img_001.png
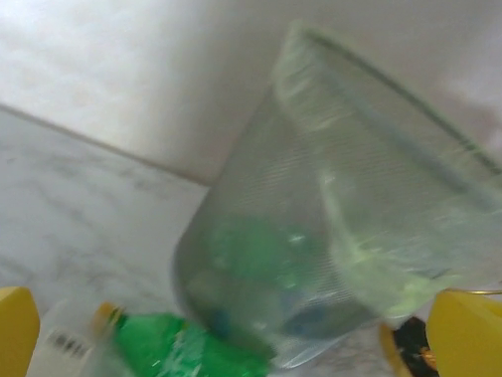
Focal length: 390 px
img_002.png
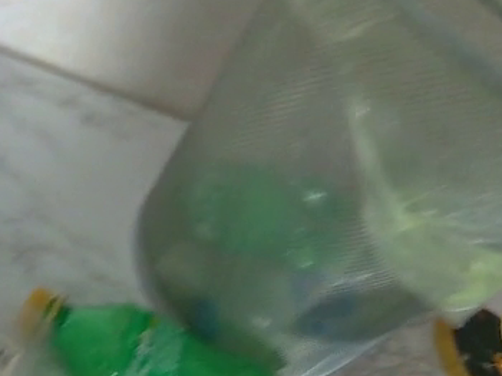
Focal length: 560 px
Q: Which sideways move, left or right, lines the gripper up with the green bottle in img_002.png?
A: Left
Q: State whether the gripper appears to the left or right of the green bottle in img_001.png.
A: Right
